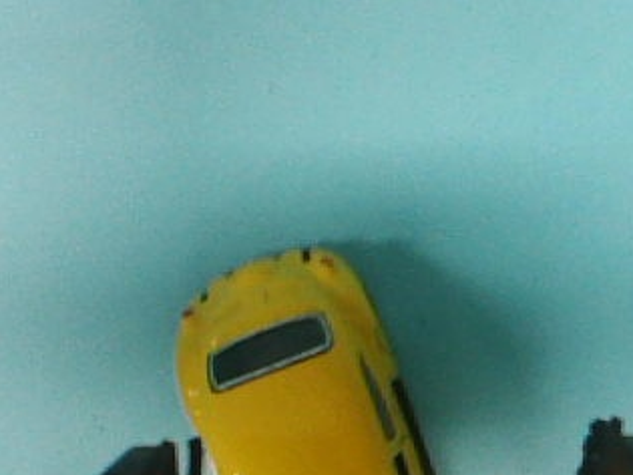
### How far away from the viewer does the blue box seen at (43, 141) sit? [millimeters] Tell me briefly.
Somewhere near 244 mm.

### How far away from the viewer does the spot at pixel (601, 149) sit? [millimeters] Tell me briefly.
Somewhere near 231 mm.

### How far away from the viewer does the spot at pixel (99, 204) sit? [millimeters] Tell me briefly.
Somewhere near 242 mm.

